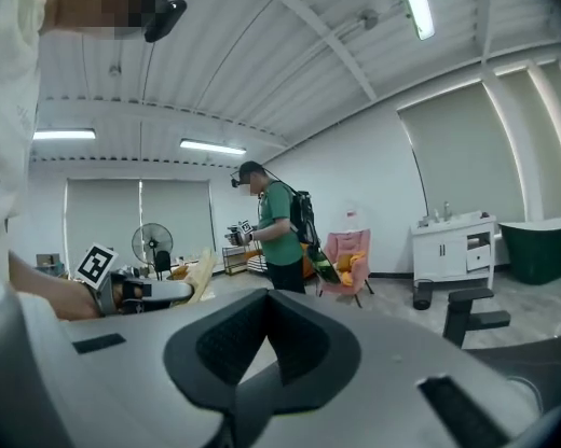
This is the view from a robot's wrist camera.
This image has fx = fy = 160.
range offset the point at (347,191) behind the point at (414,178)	0.77 m
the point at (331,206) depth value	3.03 m
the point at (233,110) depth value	2.14 m
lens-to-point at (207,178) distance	4.15 m
